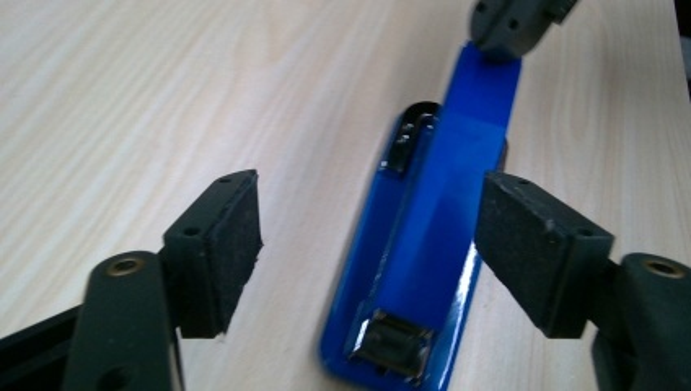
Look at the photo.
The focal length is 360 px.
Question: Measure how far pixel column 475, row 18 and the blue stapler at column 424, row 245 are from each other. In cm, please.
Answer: 8.0

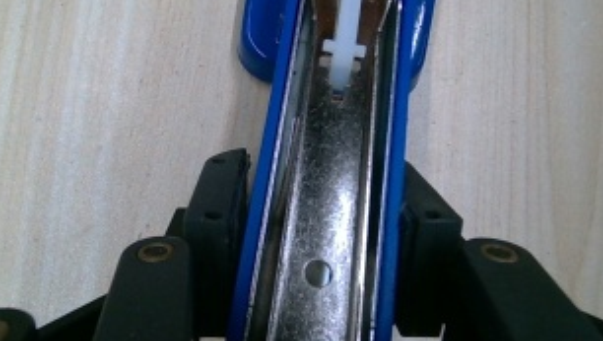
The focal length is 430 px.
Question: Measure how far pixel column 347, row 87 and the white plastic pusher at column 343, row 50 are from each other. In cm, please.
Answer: 0.7

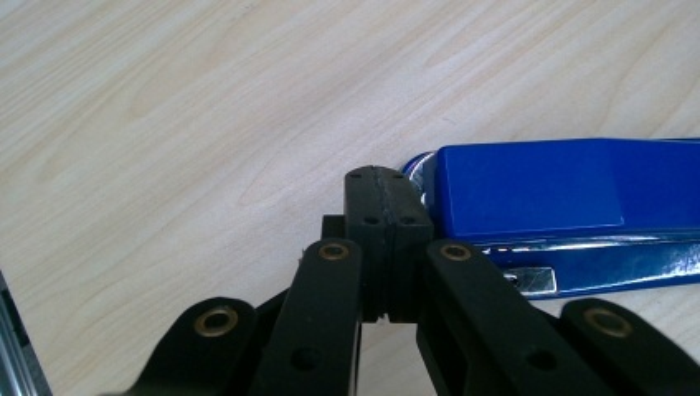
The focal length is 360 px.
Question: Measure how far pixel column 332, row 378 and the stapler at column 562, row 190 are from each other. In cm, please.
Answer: 9.8

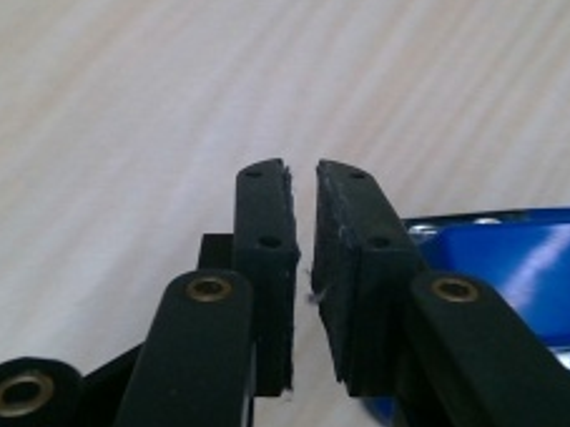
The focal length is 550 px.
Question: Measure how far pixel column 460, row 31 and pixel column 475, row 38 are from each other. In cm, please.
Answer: 0.6

